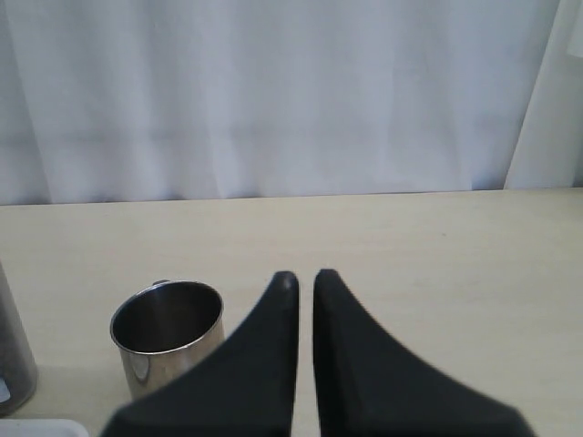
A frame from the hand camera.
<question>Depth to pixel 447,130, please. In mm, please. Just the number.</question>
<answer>704</answer>
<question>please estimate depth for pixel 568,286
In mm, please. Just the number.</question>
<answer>507</answer>
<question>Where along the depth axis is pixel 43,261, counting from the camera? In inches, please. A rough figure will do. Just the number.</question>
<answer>23</answer>
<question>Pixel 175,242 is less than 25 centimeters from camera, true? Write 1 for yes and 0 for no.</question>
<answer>0</answer>
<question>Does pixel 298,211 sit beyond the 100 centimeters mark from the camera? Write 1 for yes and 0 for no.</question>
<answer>0</answer>
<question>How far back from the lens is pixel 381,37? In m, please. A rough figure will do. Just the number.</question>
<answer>0.64</answer>
